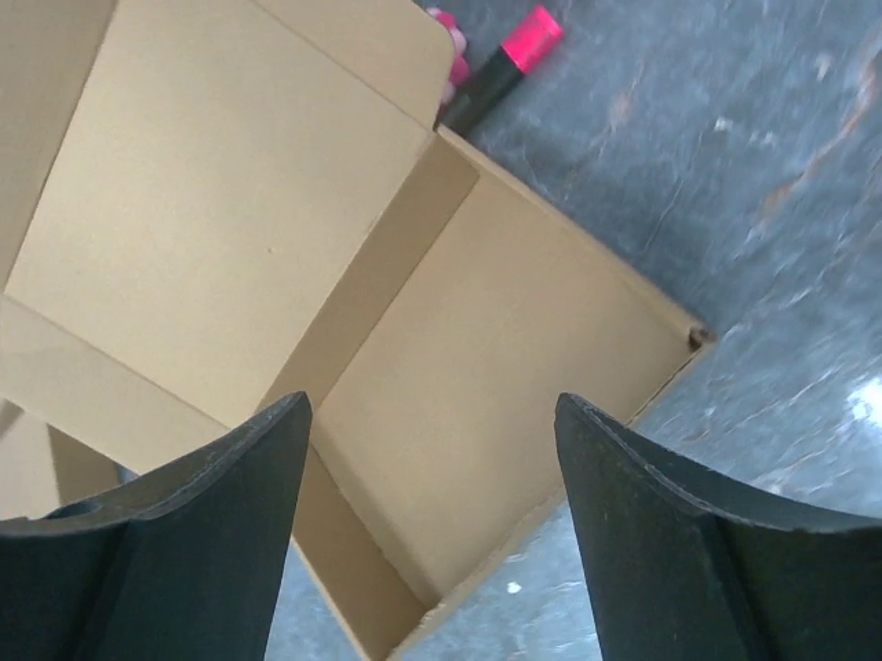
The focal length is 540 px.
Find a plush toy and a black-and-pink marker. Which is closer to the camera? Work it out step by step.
Plush toy: at (460, 79), depth ≈ 36.2 cm
Black-and-pink marker: at (538, 35), depth ≈ 32.3 cm
Comparison: 32.3 < 36.2
Answer: black-and-pink marker
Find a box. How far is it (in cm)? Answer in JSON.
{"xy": [245, 223], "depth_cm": 33.1}
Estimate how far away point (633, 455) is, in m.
0.10
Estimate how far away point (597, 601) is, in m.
0.11
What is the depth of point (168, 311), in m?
0.35
